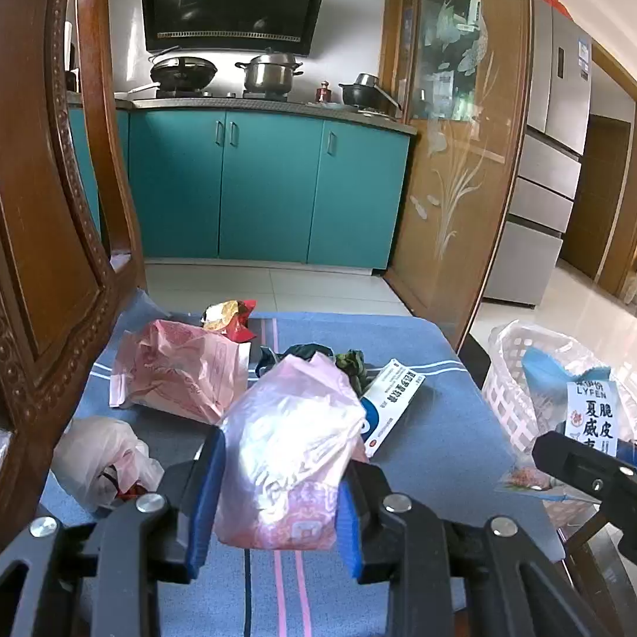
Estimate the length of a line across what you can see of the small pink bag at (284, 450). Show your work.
True size ≈ 3.8 cm
Edges: (226, 447), (352, 454)
Apparent size = √((352 - 226)² + (454 - 447)²) = 126 px
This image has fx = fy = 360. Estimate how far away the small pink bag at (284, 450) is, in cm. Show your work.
Depth = focal length · true size / apparent size = 360 · 3.8 / 126 = 10.9 cm
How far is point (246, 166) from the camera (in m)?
1.42
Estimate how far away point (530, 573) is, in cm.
4.9
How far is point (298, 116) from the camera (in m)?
1.30
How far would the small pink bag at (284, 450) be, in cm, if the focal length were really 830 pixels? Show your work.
Depth = focal length · true size / apparent size = 830 · 3.8 / 126 = 25.0 cm
